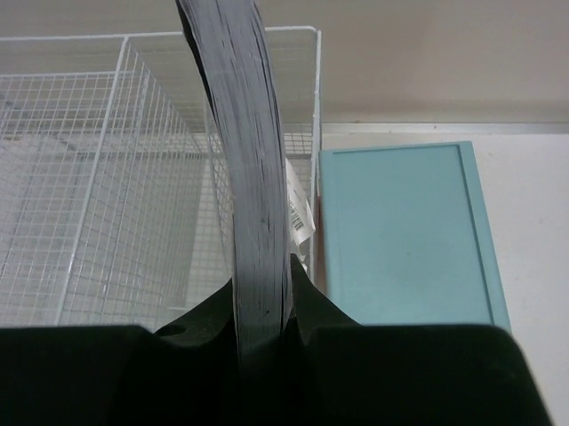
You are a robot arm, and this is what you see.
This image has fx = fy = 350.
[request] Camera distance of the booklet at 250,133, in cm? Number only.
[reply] 6.9
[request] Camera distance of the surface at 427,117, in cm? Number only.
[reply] 53.8
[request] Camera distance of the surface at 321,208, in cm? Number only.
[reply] 37.1
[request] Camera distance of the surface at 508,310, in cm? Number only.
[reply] 45.4
